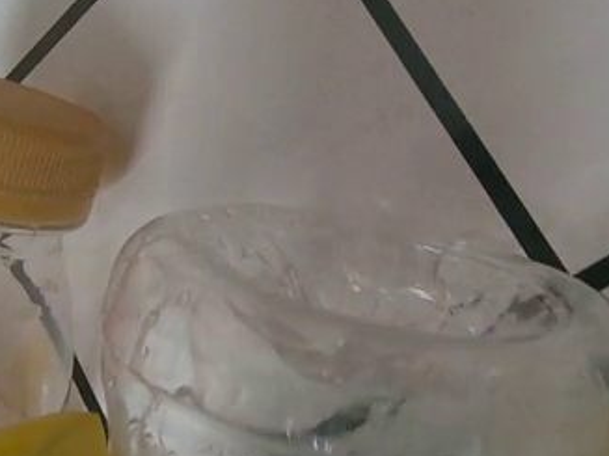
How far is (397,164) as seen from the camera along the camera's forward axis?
122 millimetres

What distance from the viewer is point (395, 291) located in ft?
0.416

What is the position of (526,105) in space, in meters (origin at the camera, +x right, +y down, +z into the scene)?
(0.034, -0.019, 0.111)

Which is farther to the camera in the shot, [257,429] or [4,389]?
[4,389]

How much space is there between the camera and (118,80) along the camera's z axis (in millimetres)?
152

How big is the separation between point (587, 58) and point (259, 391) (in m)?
0.067

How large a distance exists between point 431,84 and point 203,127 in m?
0.047

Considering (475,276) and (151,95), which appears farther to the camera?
(151,95)

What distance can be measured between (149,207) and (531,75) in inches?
3.14

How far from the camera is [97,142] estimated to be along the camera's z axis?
136 mm

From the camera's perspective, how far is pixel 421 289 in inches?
4.88

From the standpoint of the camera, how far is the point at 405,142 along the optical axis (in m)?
0.121

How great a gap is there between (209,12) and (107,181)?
42 millimetres

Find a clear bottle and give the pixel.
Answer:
(347, 335)

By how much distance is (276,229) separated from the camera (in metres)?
0.137

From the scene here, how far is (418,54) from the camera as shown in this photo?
0.119 metres

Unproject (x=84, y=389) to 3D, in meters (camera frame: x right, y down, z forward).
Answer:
(-0.047, 0.035, 0.164)
